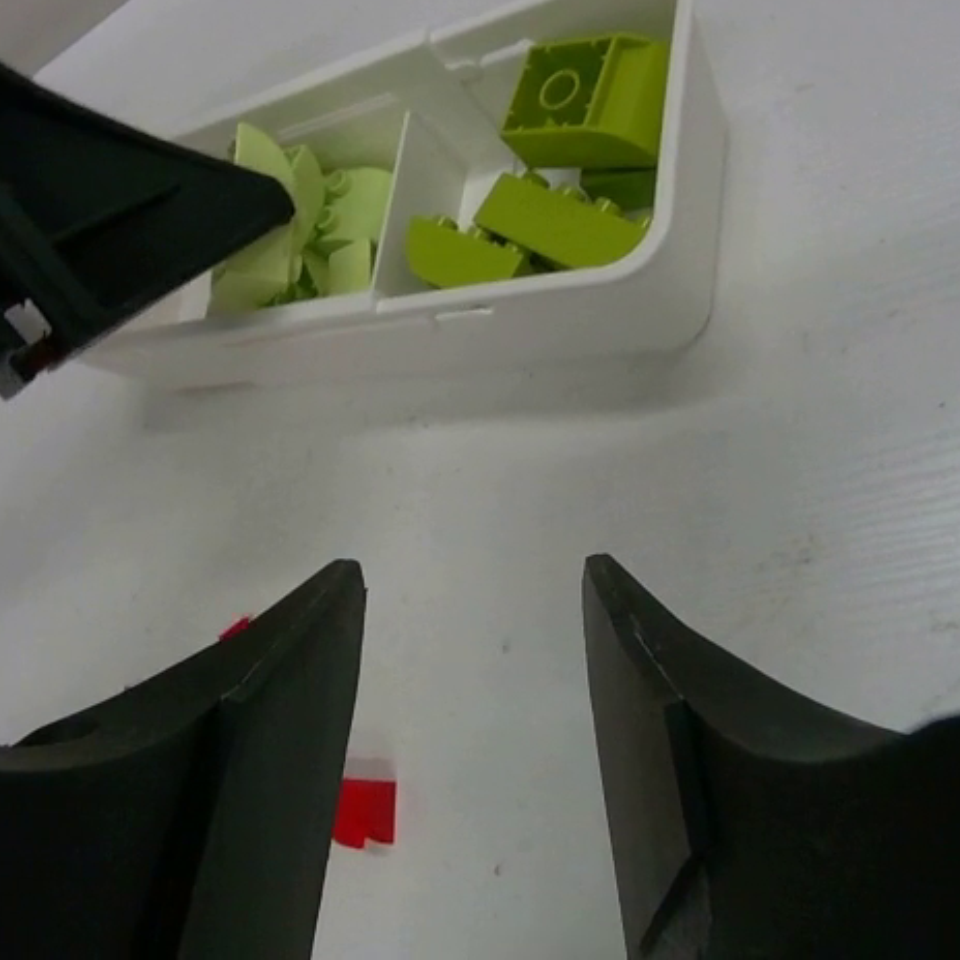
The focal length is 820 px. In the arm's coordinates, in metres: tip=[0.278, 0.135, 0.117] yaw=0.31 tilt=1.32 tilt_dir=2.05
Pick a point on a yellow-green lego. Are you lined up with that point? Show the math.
Yellow-green lego: pixel (586, 106)
Where the gripper would land, going straight down: (678, 651)
Gap right in the image ≈ 0.007 m (as if seen from straight overhead; perspective puts the point's pixel left of the landing spot)
Gap up in the image ≈ 0.149 m
Image right, in the arm's axes = (cos(yaw), sin(yaw)) = (cos(0.31), sin(0.31)) = (0.952, 0.305)
Image up, in the arm's axes = (-sin(yaw), cos(yaw)) = (-0.305, 0.952)
Move = gap right × image right + gap up × image up = 0.007 × (0.952, 0.305) + 0.149 × (-0.305, 0.952) = (-0.039, 0.144) m
New position = tip + move = (0.278, 0.135) + (-0.039, 0.144) = (0.239, 0.279) m
Length of the move = √((-0.039)² + 0.144²) = 0.149 m
Lined up (within 0.02 m)? 0.149 ≥ 0.02, so no
